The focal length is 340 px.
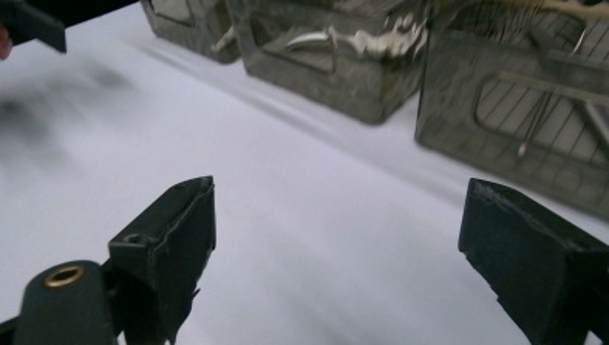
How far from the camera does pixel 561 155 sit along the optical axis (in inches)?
6.08

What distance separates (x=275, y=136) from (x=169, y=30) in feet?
0.742

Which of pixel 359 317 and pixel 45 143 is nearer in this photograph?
pixel 359 317

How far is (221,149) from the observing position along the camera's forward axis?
23.9 cm

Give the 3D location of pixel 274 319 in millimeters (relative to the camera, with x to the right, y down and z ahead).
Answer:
(-13, 65, 150)

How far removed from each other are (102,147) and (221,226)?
141mm

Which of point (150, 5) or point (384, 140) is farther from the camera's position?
point (150, 5)

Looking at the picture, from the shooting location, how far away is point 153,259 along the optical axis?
6.1 centimetres

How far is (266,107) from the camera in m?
0.269

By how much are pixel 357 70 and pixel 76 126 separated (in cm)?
24.5

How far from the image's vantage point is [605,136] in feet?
0.647

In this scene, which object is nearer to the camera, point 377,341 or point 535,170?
point 377,341

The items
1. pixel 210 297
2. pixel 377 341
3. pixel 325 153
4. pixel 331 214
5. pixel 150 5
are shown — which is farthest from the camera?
pixel 150 5

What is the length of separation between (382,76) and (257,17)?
0.109 metres

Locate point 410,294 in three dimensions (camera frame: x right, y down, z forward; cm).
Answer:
(4.7, 5.4, 14.9)

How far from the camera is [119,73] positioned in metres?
0.350

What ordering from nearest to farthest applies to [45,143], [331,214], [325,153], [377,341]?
[377,341] < [331,214] < [325,153] < [45,143]

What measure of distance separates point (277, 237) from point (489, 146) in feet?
0.404

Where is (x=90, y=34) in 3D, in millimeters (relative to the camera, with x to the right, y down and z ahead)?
(-286, -184, 445)

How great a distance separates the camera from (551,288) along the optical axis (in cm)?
6.7

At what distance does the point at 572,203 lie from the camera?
0.165m

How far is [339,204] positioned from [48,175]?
8.52 inches

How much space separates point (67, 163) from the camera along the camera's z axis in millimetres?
253
